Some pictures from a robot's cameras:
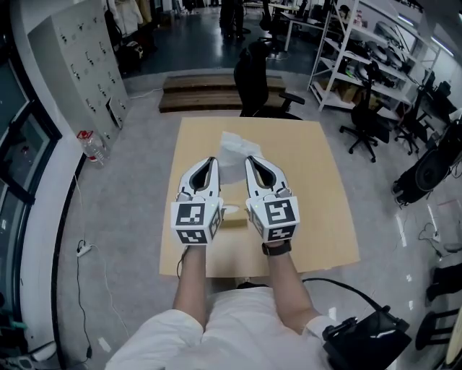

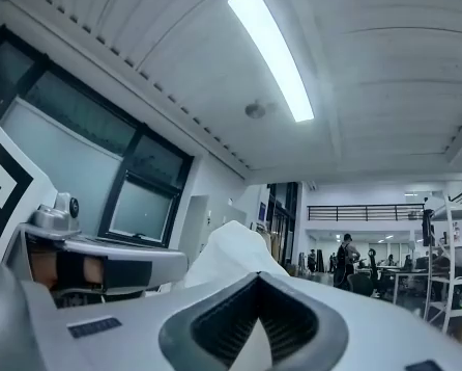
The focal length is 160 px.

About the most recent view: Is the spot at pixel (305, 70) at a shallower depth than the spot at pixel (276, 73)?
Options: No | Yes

No

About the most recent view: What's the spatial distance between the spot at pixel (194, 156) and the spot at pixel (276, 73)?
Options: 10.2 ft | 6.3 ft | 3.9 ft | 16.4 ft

6.3 ft

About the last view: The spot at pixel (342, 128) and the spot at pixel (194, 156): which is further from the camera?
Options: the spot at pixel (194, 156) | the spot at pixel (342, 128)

the spot at pixel (194, 156)

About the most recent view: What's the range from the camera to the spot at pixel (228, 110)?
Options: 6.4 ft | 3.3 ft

6.4 ft

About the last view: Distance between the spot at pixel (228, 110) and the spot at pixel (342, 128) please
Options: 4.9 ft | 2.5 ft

4.9 ft

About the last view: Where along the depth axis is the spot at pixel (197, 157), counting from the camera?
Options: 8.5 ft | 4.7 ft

8.5 ft

